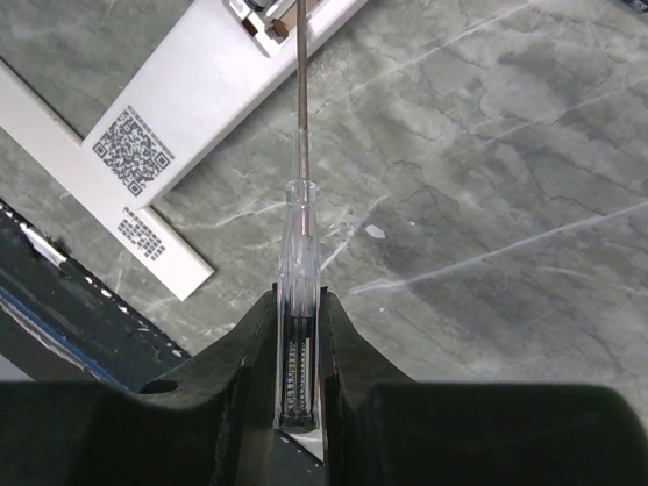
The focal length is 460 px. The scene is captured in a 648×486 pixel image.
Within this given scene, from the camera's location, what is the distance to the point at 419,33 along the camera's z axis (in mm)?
149

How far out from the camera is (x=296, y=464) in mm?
270

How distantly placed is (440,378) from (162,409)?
0.188 meters

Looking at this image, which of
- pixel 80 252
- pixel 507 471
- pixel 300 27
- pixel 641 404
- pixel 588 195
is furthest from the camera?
pixel 80 252

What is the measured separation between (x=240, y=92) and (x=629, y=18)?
119 millimetres

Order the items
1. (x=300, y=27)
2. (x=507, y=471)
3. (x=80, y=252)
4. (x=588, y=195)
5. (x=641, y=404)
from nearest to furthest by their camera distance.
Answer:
(x=507, y=471), (x=300, y=27), (x=588, y=195), (x=641, y=404), (x=80, y=252)

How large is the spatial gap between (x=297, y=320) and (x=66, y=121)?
0.155 metres

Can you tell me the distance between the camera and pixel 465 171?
16.5 cm

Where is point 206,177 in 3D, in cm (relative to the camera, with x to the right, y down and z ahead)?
(-5.1, -2.9, 19.8)

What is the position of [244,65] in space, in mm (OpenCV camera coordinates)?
(-26, -58, 149)

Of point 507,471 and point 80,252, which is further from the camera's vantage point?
point 80,252

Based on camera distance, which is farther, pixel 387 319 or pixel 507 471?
pixel 387 319

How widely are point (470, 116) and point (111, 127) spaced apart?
0.133 m

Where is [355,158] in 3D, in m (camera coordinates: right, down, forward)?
(0.012, -0.032, 0.175)

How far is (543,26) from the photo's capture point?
5.46 inches

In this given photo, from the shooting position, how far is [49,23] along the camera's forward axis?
0.608 ft

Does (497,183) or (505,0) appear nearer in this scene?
(505,0)

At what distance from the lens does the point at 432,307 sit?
0.196 metres

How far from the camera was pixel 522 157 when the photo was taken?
158 millimetres

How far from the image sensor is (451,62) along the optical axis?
0.150 metres

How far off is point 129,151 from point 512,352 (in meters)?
0.177

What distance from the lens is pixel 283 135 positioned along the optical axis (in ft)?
0.586

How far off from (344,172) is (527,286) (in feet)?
0.275
